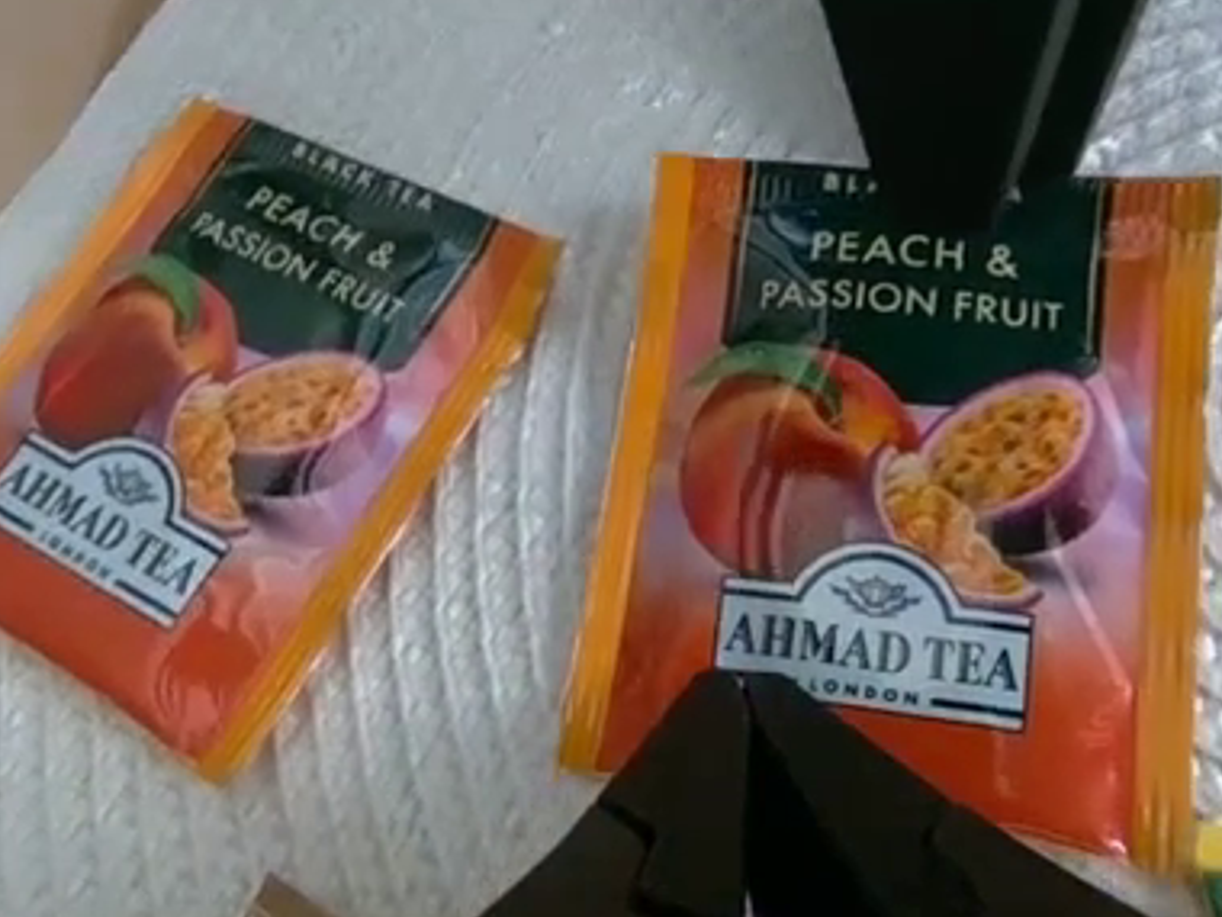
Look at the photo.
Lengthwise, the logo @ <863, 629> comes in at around 3.0 cm.
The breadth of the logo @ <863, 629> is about 1.6 cm.
